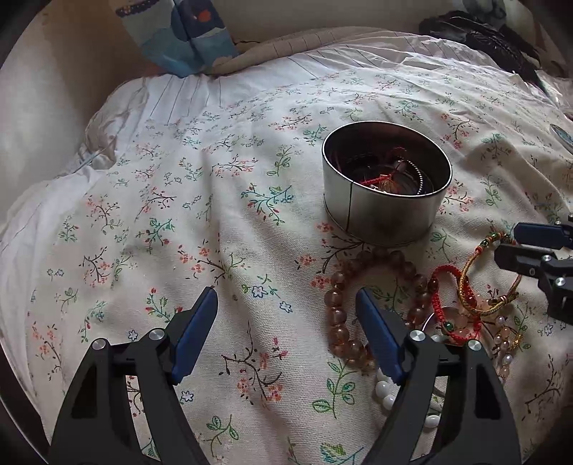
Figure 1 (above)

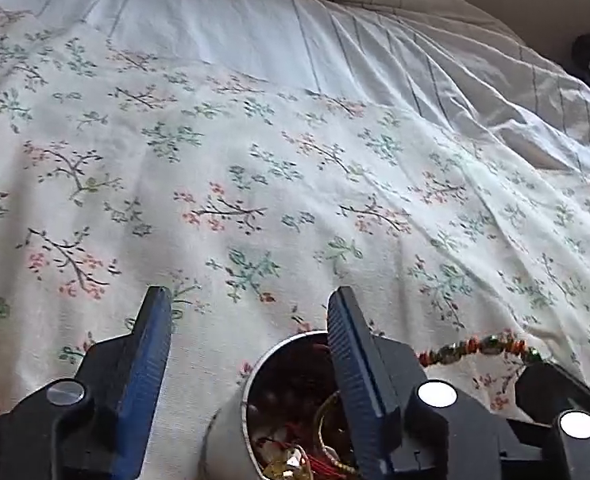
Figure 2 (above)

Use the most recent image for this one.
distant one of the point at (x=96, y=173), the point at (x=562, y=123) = the point at (x=562, y=123)
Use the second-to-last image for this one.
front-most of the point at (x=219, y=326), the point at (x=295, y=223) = the point at (x=219, y=326)
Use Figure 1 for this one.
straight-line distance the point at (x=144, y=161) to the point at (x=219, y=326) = 14.4 inches
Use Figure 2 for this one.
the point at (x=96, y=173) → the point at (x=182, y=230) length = 3.0 inches
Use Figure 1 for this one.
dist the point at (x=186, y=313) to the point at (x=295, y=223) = 4.2 inches
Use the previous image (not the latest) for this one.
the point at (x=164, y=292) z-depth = 6.4 inches
